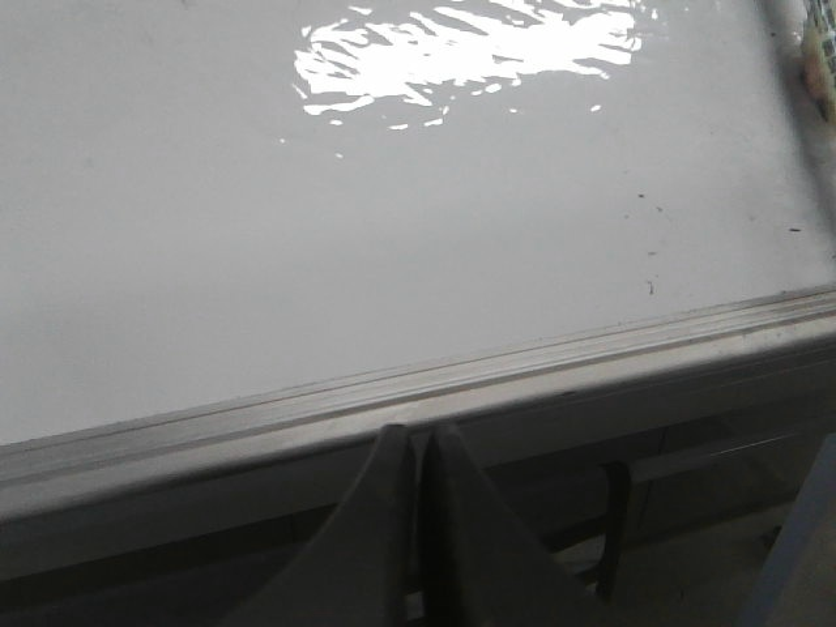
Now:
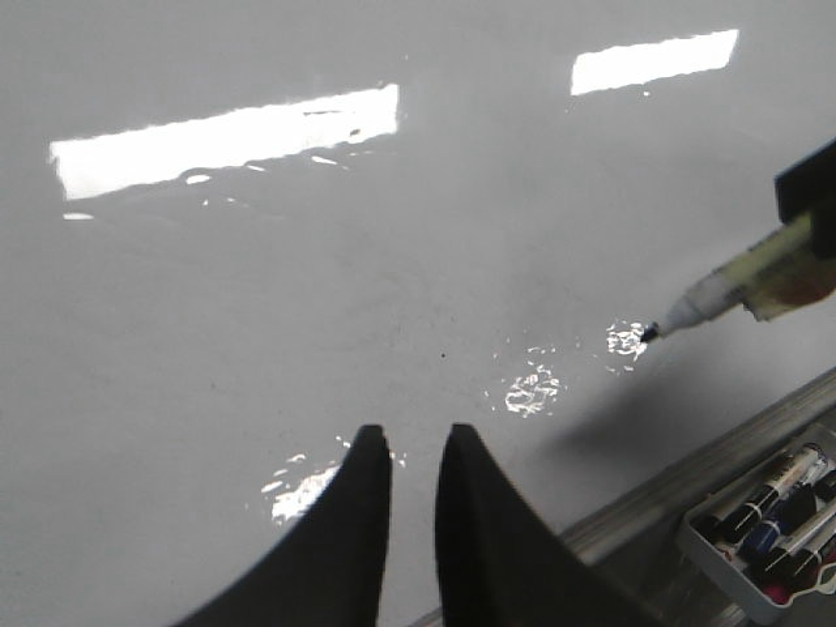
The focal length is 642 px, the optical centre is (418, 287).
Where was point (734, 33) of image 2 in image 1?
out of view
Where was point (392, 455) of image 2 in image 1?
on the gripper
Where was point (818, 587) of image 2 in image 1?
out of view
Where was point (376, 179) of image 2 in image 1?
out of view
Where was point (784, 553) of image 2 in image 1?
out of view
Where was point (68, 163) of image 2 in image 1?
out of view
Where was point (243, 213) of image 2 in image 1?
out of view
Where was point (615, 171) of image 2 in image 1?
out of view
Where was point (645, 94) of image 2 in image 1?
out of view
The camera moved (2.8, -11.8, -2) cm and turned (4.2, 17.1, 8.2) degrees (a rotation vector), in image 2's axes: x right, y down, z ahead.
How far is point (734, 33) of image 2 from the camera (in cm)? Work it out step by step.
Same point in image 1: out of view, so can't triangulate
Estimated depth ≈ 43.5 cm
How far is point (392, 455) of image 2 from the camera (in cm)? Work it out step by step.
Same point in image 1: it moves with the camera, so can't triangulate
Estimated depth ≈ 9.8 cm
